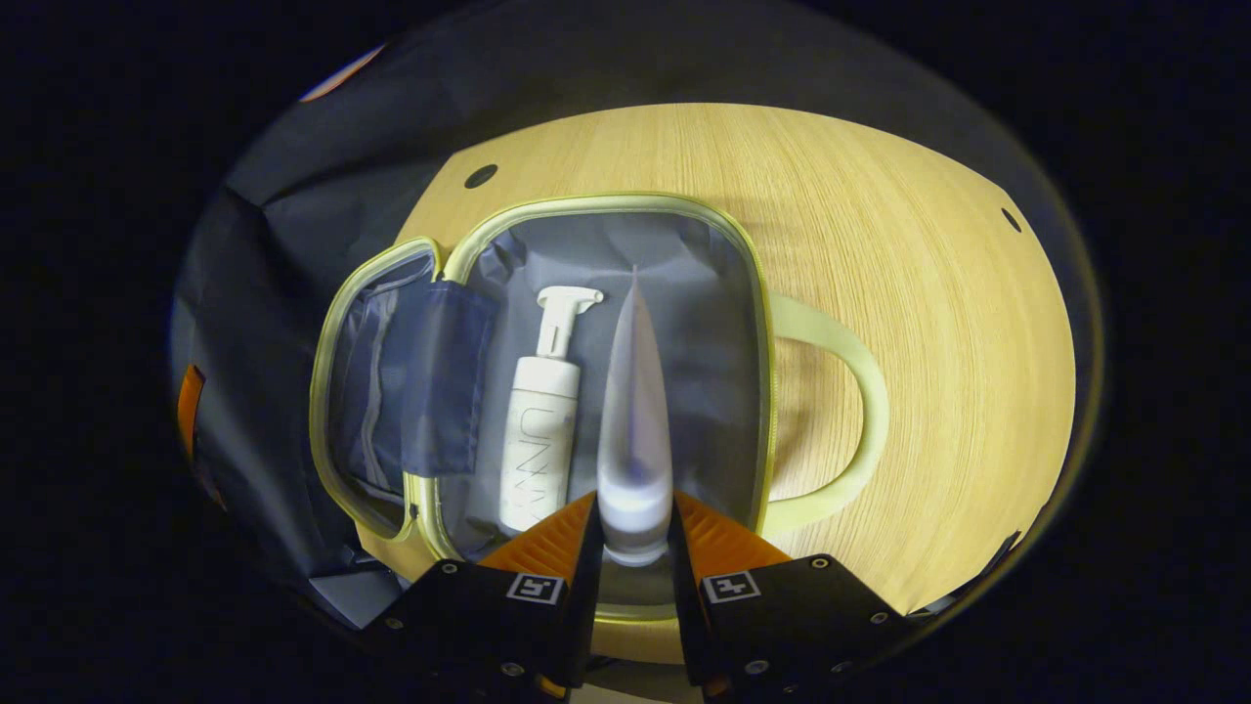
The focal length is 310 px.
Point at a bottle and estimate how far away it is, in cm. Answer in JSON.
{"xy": [544, 379], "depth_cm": 18.9}
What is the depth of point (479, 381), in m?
0.221
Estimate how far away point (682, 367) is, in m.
0.204
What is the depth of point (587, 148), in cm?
29.4
